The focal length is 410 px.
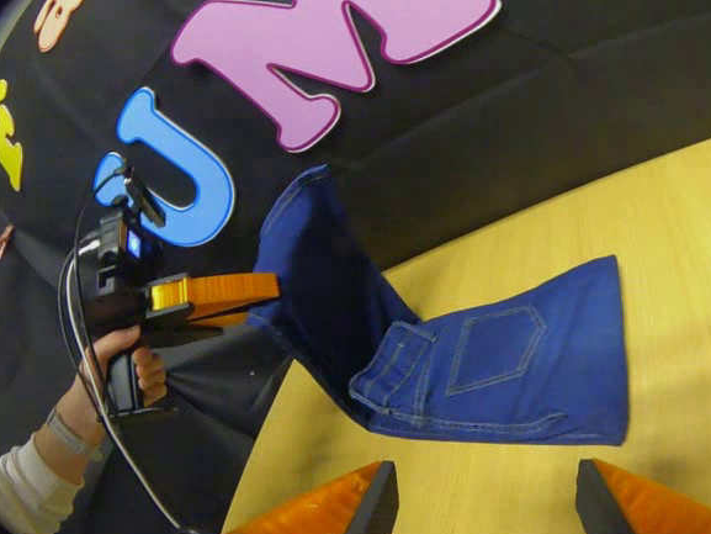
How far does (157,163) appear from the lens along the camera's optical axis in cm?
65.0

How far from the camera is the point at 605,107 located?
40.6cm

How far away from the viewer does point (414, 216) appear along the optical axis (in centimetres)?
66.3

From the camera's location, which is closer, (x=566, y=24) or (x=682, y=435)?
(x=682, y=435)

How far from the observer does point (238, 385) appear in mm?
1040

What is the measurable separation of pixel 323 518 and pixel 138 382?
32.4 centimetres

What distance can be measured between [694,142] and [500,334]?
43.4 cm

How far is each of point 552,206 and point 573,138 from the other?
0.141 m

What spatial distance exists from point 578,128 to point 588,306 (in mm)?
296

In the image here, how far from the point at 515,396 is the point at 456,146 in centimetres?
39.3

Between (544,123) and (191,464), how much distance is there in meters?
1.310

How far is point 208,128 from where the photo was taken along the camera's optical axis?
581 millimetres

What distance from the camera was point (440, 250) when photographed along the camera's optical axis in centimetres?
74.3

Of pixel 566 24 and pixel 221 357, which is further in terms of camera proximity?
pixel 221 357

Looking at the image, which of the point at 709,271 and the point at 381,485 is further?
the point at 709,271

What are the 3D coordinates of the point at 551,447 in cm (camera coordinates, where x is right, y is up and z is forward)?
(16.7, -18.6, 28.8)

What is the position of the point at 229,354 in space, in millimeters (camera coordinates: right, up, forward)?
(-355, -256, 1023)

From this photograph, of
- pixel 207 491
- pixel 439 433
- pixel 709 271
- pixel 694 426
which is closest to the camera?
pixel 694 426

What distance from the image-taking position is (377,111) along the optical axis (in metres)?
0.511

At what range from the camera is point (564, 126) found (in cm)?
45.4

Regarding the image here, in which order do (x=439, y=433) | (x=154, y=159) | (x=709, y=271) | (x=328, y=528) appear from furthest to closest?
(x=154, y=159), (x=439, y=433), (x=709, y=271), (x=328, y=528)

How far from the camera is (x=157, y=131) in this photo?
59.5cm

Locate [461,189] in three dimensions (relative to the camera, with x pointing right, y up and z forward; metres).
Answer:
(0.162, 0.141, 0.597)
